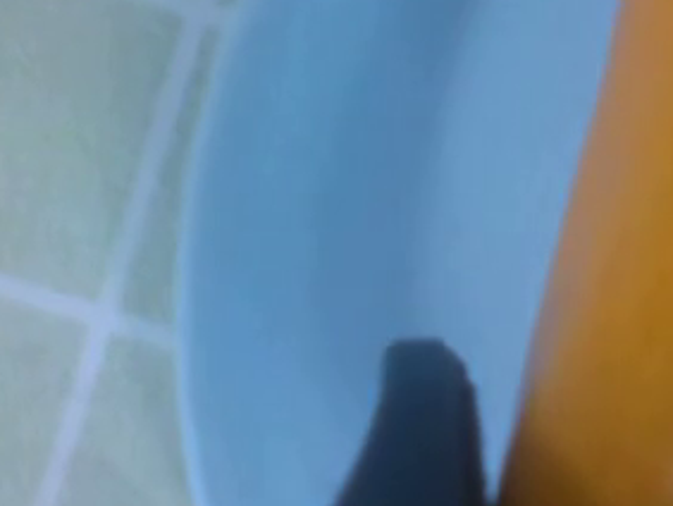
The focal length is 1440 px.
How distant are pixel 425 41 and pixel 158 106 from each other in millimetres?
34

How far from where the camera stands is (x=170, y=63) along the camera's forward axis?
179 mm

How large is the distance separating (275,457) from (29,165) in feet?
0.160

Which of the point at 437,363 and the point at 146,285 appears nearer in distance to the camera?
the point at 437,363

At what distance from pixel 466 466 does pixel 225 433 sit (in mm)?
98

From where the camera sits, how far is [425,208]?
0.184 metres

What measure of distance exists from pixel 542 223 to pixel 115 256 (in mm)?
55

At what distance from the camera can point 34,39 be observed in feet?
0.586

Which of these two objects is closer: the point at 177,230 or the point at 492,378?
the point at 492,378

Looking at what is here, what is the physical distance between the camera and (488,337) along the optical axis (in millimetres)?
189

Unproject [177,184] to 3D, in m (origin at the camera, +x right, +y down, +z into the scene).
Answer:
(-0.020, -0.009, 0.183)

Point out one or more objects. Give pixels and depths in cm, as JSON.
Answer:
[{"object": "blue plate", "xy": [378, 60], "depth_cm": 17.6}]

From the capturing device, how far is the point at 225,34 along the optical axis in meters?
0.177

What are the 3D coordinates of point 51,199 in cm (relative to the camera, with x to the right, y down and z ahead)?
(-3.6, -0.7, 18.3)

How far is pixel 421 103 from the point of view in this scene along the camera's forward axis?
0.593 feet

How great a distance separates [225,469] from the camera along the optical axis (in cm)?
18.9

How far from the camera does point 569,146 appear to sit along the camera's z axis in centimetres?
18.4
